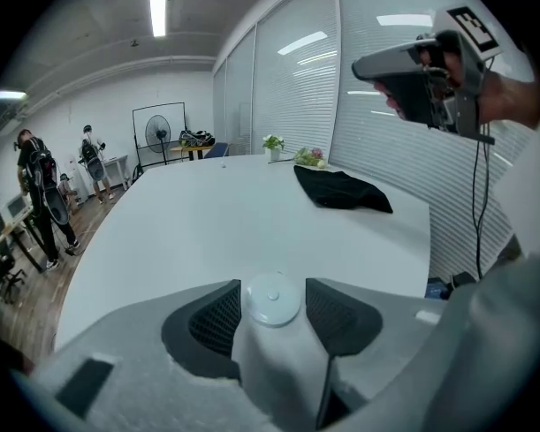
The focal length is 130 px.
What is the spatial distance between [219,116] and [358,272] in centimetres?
334.9

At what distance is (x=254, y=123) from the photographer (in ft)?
4.534

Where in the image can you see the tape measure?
(271,299)

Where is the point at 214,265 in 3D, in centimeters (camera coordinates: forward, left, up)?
(15.1, 6.8, -6.0)

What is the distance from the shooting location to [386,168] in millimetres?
524

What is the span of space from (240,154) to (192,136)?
2.521ft

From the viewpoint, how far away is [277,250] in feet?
0.582

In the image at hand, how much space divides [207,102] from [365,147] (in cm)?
386.7

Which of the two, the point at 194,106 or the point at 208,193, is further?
the point at 194,106

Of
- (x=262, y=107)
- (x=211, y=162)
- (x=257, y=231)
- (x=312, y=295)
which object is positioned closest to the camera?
(x=312, y=295)

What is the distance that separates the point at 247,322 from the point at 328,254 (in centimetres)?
13.1

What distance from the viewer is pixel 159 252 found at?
0.516 ft

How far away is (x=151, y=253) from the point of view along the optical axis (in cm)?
15.2

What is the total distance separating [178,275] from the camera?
13.3 centimetres

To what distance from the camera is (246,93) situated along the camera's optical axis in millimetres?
1341

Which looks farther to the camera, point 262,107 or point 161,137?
point 161,137

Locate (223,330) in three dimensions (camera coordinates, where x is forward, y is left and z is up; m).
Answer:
(0.065, 0.029, -0.071)

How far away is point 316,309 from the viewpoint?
0.243 feet
